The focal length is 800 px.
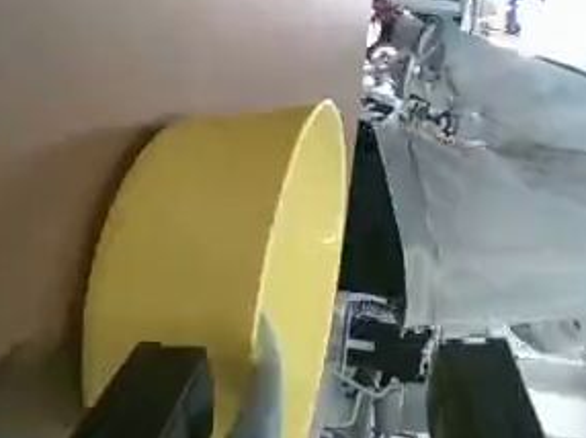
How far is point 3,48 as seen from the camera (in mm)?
153

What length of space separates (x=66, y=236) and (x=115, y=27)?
5.2 cm

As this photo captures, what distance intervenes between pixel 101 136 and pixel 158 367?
82 mm

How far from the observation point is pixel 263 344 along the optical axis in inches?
7.13

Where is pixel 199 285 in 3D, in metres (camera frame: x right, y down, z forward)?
(-0.020, 0.014, 0.185)

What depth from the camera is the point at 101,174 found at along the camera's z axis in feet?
0.667

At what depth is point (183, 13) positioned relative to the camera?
0.236 meters

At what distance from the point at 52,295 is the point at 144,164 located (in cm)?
3.9

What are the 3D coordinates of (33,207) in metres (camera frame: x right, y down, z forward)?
(-0.054, -0.003, 0.175)

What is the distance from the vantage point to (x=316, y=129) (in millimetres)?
244

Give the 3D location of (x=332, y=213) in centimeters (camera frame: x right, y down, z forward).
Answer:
(1.4, -0.2, 28.0)

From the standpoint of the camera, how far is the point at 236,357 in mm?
179

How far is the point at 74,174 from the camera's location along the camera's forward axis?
7.44 inches

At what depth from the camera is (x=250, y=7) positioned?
0.302 meters

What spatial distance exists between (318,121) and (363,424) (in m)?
5.271

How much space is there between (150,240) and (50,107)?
0.040m

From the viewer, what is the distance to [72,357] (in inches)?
8.07
